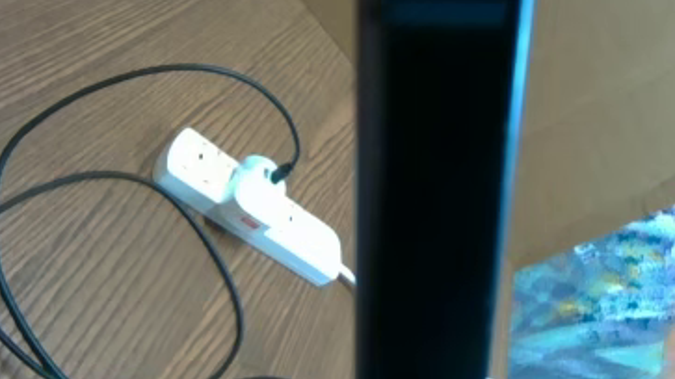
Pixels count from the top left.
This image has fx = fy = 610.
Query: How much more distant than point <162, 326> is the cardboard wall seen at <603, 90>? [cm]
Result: 36.8
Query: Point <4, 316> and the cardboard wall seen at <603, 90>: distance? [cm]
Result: 76.5
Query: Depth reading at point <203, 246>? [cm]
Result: 53.1
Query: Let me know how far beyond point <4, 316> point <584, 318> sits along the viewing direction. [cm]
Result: 67.8
